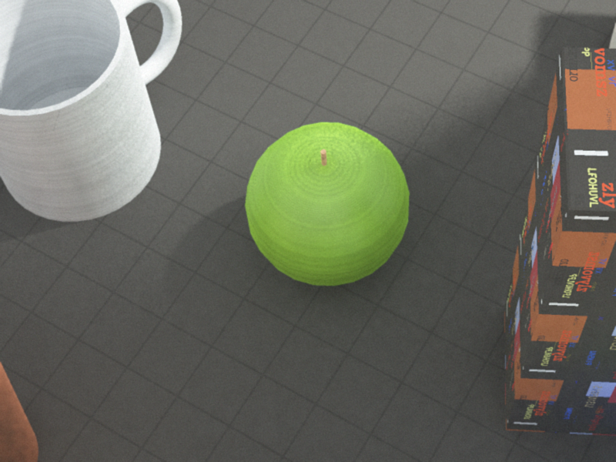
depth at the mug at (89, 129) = 56 centimeters
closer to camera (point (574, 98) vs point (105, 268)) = point (574, 98)
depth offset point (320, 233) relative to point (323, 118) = -11 centimeters
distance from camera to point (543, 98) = 64 centimeters
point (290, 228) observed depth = 54 centimeters
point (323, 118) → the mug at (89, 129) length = 14 centimeters
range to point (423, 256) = 60 centimeters
